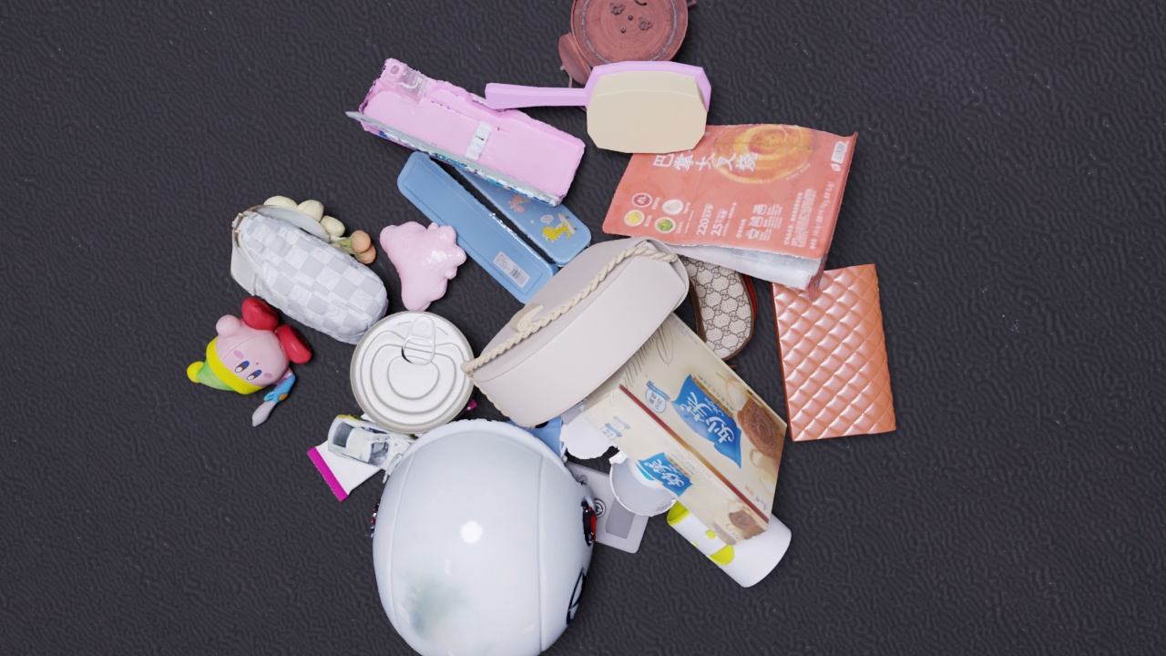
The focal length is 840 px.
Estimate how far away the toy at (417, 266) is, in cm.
91.6
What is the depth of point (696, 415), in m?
0.803
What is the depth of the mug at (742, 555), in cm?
89.2
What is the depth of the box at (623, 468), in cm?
86.8
